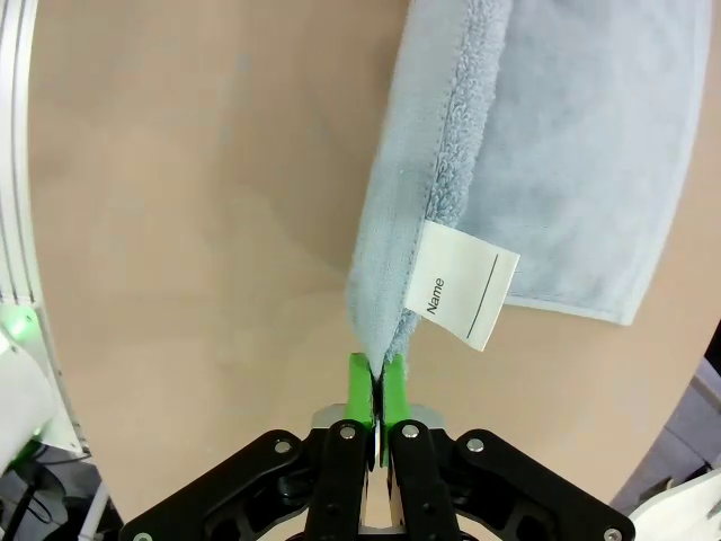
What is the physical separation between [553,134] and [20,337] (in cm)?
57.2

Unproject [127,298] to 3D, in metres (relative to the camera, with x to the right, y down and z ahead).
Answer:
(-0.150, 0.013, 0.234)

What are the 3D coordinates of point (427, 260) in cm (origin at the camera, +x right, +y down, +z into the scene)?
(2.1, -0.6, 13.0)

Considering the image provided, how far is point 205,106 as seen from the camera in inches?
7.63

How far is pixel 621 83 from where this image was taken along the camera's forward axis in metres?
0.20

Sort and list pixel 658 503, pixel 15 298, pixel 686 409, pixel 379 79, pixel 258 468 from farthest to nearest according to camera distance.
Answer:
pixel 686 409 → pixel 658 503 → pixel 15 298 → pixel 379 79 → pixel 258 468

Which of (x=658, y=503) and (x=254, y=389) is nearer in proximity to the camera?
(x=254, y=389)

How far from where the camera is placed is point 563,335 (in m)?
0.28

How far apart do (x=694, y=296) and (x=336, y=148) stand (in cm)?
33.4

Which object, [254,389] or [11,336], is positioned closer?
[254,389]

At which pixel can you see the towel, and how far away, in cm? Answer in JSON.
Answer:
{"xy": [585, 147], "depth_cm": 22.0}

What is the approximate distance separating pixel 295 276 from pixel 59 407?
43.5 cm

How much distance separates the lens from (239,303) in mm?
243

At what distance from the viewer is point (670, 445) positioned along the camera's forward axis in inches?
71.39

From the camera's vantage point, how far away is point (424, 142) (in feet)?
0.40

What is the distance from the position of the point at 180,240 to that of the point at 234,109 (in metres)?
0.08

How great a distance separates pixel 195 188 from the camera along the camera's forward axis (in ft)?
0.69

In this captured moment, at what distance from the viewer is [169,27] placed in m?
0.17
